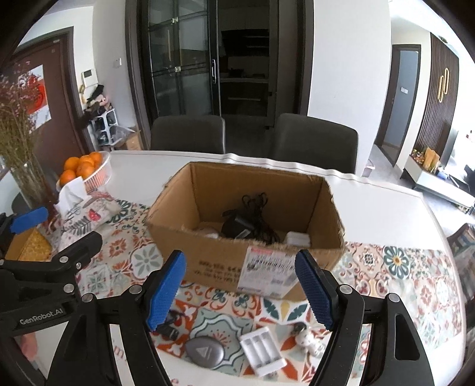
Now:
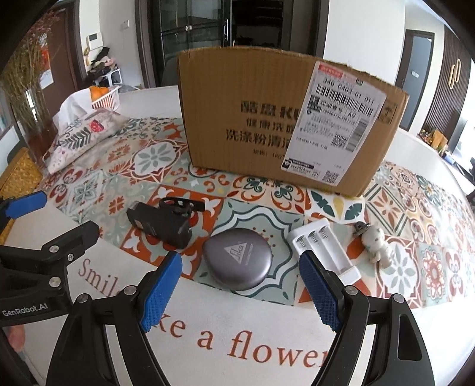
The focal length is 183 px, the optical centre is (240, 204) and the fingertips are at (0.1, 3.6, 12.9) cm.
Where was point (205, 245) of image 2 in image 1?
[185, 344]
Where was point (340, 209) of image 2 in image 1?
[285, 312]
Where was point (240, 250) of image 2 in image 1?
[204, 351]
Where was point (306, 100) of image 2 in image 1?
[245, 265]
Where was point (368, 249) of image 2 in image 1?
[299, 345]
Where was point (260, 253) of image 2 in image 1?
[216, 352]
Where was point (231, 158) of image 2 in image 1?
[201, 280]
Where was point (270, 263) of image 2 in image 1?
[222, 357]
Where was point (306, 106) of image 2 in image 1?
[245, 267]
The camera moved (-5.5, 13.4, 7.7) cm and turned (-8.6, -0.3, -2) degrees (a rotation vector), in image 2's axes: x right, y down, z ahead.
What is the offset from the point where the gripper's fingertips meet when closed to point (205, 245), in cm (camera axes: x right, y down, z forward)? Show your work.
In image 1: (185, 344)
Lens distortion: too large to triangulate
Estimated depth ≈ 15.2 cm
Right of the camera = (x - centre x) × depth / focal length = (205 - 240) × 15.2 / 183 = -2.9 cm
Down from the camera = (y - centre y) × depth / focal length = (245 - 204) × 15.2 / 183 = 3.4 cm
From the fingertips = (right, down, depth) - fingertips = (-2.9, 3.4, 15.2) - (0.1, 3.6, 12.9) = (-3.0, -0.2, 2.3) cm
Between the fingers? no
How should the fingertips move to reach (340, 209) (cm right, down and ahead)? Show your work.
In image 1: (285, 312)
Lens distortion: too large to triangulate
Estimated depth ≈ 20.6 cm
Right of the camera ≈ 12.5 cm
Down from the camera ≈ 0.6 cm
From the fingertips = (right, down, depth) - fingertips = (12.5, 0.6, 20.6) - (0.1, 3.6, 12.9) = (12.4, -3.0, 7.7) cm
Between the fingers? no
